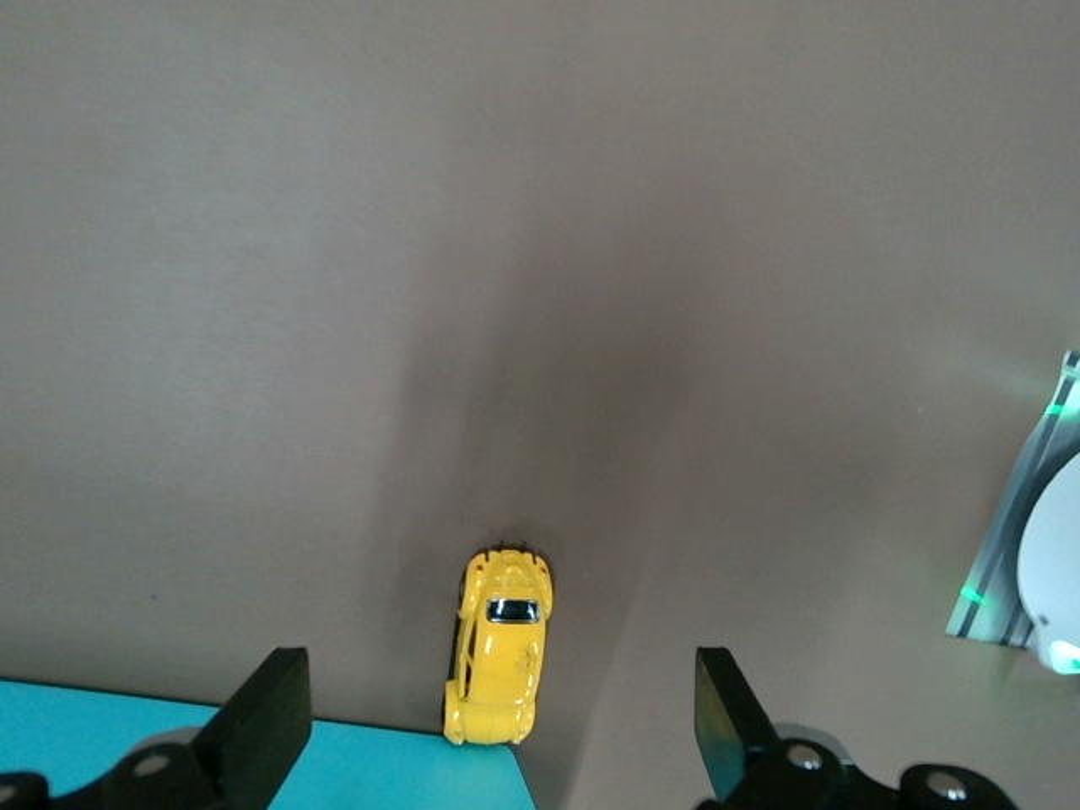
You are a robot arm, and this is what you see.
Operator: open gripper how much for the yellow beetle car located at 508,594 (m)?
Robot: The span of the yellow beetle car located at 508,594 from edge to edge is 0.044 metres.
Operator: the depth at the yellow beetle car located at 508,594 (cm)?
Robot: From the viewpoint of this photo, the yellow beetle car located at 508,594 is 31.1 centimetres away.
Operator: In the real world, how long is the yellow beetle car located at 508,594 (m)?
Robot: End to end, the yellow beetle car located at 508,594 spans about 0.102 metres.
